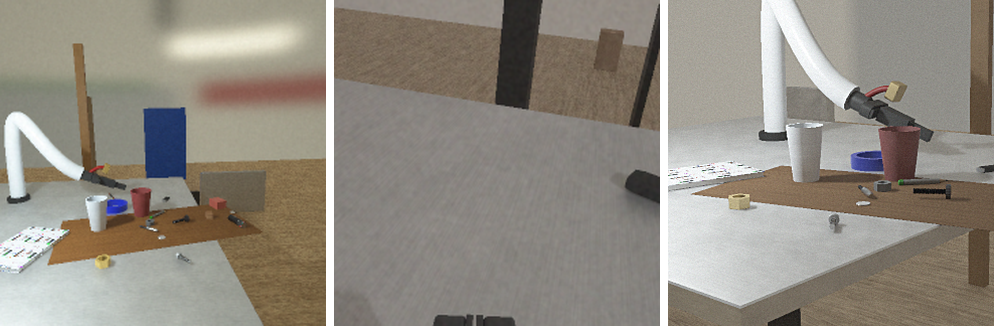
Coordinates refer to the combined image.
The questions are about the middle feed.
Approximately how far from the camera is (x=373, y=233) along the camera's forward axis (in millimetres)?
202

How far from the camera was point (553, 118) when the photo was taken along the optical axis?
368mm

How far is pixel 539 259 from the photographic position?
19.7 centimetres

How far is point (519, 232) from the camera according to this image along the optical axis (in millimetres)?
214

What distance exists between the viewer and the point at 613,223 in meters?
0.230

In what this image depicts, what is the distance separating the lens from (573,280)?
186 mm

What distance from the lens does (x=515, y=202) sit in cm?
23.9

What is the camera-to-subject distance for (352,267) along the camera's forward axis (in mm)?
181

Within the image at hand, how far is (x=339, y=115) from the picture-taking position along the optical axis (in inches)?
13.03
